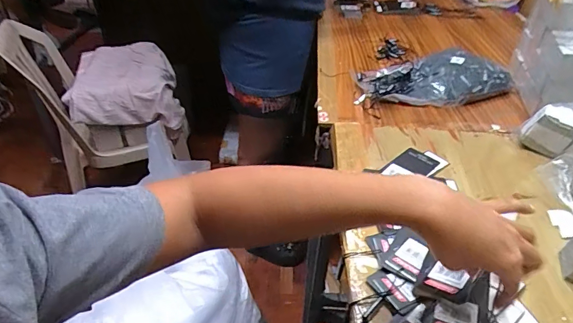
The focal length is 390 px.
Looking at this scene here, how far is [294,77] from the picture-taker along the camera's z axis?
3.430ft

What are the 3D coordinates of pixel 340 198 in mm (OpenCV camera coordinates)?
(42, 28, 299)

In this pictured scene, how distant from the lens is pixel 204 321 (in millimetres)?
788

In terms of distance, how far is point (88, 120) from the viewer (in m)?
1.267

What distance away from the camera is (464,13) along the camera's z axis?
1.164 metres

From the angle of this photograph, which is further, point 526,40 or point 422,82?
point 526,40

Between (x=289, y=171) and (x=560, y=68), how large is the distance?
19.76 inches

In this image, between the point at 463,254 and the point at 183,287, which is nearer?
the point at 463,254

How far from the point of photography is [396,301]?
1.203 ft

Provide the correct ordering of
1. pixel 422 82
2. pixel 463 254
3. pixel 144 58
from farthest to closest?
1. pixel 144 58
2. pixel 422 82
3. pixel 463 254

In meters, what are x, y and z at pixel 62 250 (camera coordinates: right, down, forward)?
(-0.127, 0.051, 0.223)

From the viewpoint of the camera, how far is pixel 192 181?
0.319 metres

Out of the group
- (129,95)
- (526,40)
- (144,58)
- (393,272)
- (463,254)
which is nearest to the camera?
(463,254)

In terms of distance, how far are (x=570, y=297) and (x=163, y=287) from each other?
69.2cm

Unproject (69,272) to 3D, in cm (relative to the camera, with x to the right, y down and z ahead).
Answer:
(-12.6, 6.5, 22.7)

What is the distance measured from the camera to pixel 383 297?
36.8cm

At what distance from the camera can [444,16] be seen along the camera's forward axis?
1149 millimetres

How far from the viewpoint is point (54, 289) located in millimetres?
222

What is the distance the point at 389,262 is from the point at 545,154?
1.139 feet

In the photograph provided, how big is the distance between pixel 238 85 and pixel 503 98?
662mm

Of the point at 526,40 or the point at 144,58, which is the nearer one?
the point at 526,40

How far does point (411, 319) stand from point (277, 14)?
794 millimetres

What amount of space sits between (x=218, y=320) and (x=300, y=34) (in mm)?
721
